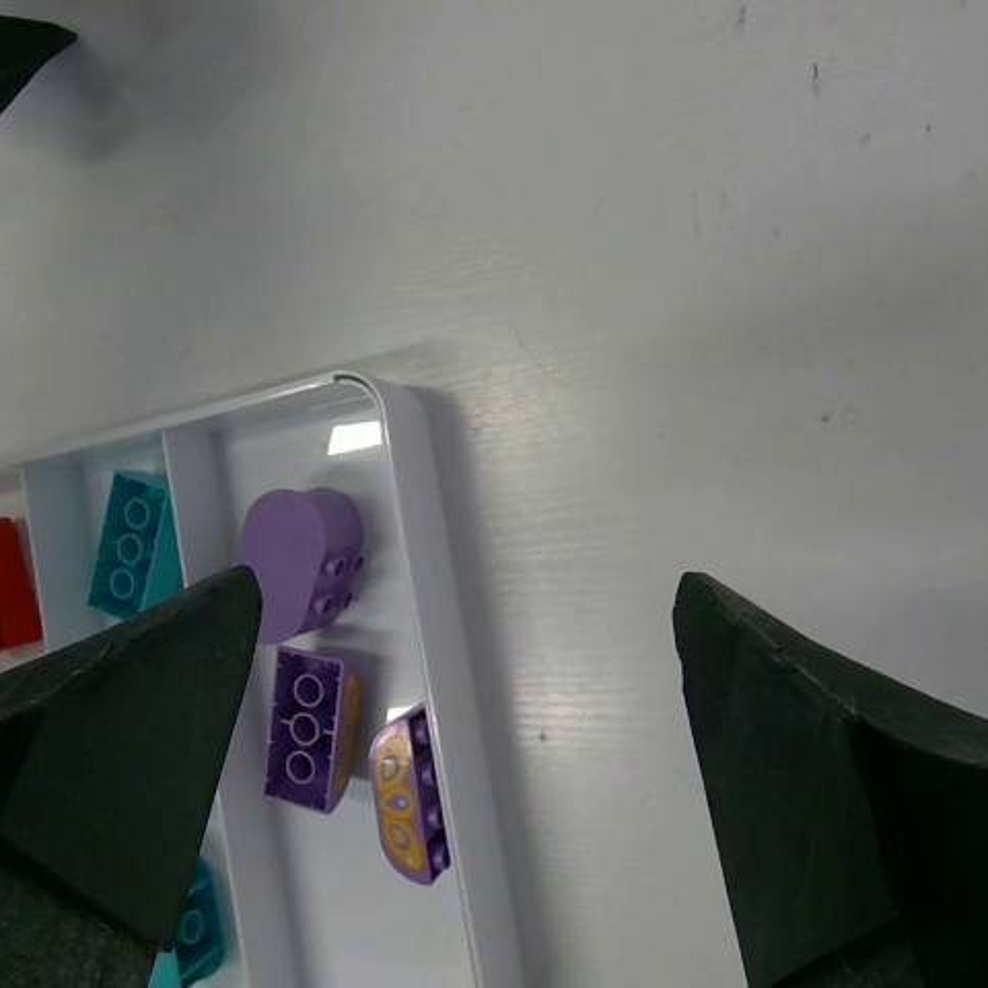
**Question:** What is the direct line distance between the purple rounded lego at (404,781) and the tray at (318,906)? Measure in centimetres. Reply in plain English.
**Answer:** The tray at (318,906) lies at a distance from the purple rounded lego at (404,781) of about 9.9cm.

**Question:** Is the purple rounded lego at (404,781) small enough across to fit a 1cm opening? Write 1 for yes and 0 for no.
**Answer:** 0

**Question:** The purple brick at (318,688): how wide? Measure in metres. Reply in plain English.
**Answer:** In reality, the purple brick at (318,688) is 0.036m wide.

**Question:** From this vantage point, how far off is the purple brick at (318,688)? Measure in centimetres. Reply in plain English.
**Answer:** The estimated depth of the purple brick at (318,688) from the camera is 33.5cm.

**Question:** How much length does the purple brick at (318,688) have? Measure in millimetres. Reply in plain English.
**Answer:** Taking its longest dimension, the purple brick at (318,688) measures about 63mm.

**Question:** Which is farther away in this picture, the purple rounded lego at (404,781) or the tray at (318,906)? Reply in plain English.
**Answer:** Of the purple rounded lego at (404,781) and the tray at (318,906), the one farther from the camera is the tray.

